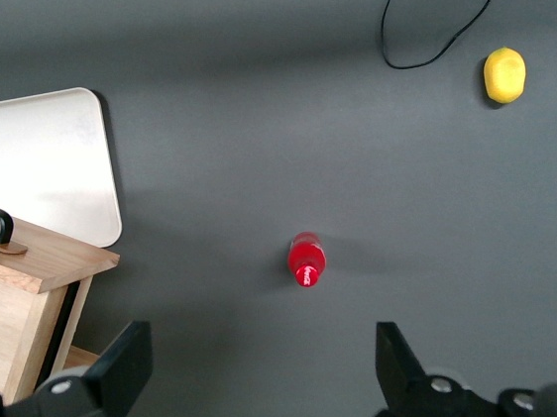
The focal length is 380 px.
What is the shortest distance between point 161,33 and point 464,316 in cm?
69.2

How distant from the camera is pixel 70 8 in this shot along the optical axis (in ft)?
2.03

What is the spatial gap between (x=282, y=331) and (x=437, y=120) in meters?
0.44

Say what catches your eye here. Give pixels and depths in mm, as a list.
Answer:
- red bottle [308, 260]: 477 mm

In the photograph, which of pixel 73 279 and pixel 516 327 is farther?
pixel 516 327

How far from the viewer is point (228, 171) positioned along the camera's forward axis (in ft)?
2.09

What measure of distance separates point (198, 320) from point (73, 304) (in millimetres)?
265

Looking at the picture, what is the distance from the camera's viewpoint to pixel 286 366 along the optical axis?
66.2 centimetres

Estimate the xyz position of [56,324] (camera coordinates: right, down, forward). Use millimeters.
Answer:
(-236, 123, 409)

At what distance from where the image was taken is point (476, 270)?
63.3cm

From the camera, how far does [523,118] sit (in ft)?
1.99

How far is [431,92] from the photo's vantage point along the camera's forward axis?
0.61 metres

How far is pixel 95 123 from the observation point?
2.078 ft

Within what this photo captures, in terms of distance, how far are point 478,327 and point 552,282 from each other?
0.14 m

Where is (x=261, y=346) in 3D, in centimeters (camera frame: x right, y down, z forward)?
(-3.0, 23.6, 66.1)

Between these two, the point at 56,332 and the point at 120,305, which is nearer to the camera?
the point at 56,332

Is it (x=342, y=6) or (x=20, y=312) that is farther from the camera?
(x=342, y=6)

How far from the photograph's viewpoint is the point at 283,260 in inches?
25.42
